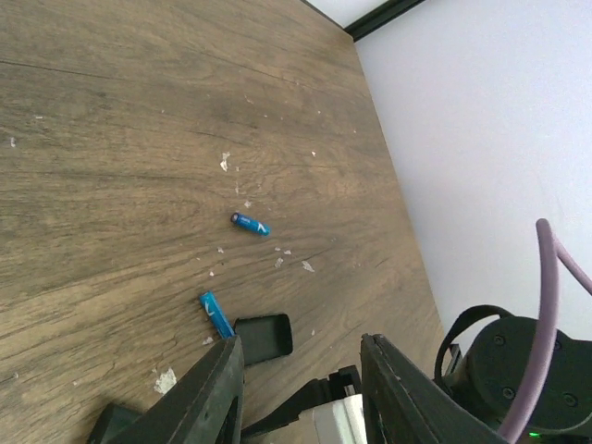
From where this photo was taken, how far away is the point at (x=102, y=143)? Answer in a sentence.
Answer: In this image, the depth of the point at (x=102, y=143) is roughly 249 millimeters.
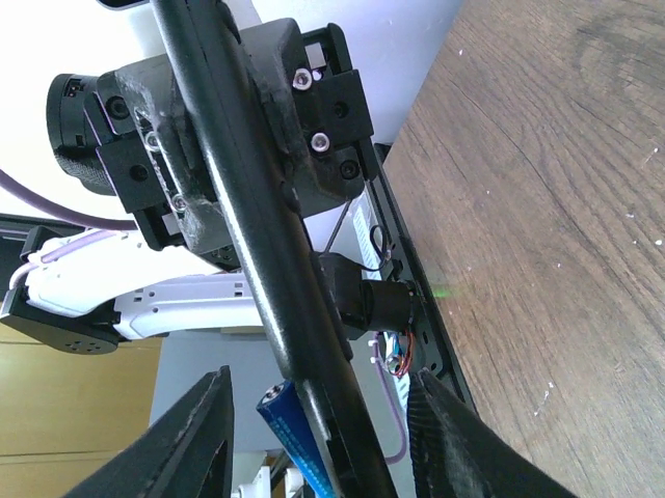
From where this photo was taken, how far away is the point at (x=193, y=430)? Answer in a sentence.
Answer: In this image, the depth of the point at (x=193, y=430) is roughly 67 millimeters.
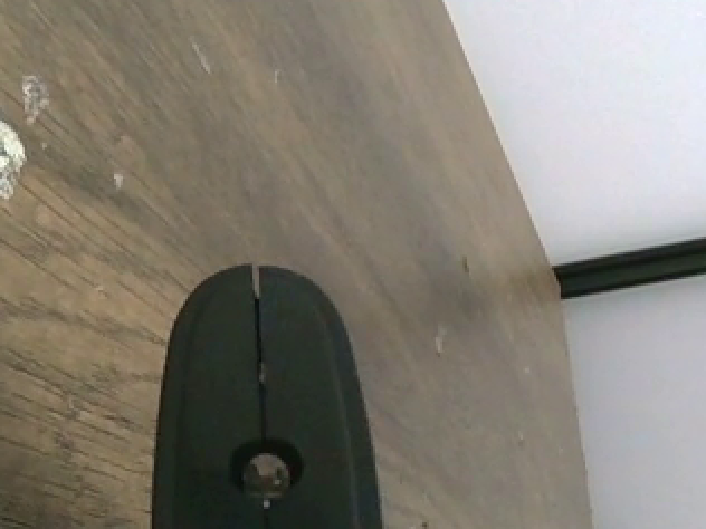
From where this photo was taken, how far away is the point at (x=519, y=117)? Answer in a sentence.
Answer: In this image, the depth of the point at (x=519, y=117) is roughly 764 millimeters.
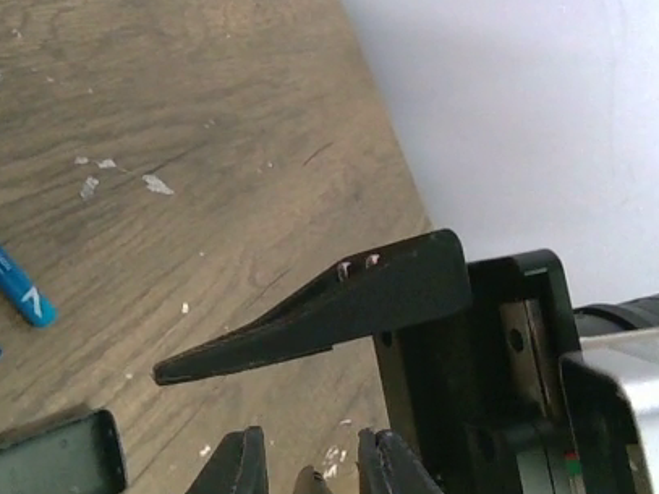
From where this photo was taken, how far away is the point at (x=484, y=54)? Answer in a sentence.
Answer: In this image, the depth of the point at (x=484, y=54) is roughly 703 millimeters.
